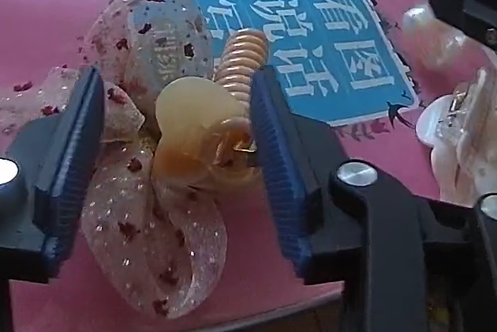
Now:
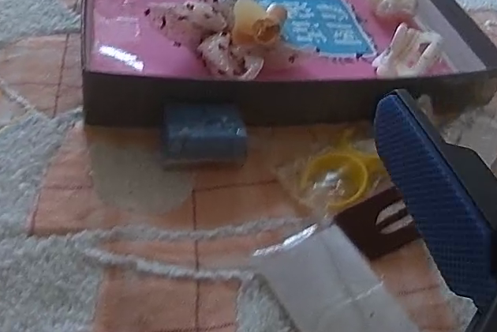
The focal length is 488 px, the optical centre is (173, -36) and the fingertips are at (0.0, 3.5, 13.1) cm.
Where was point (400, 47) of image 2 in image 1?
[476, 125]
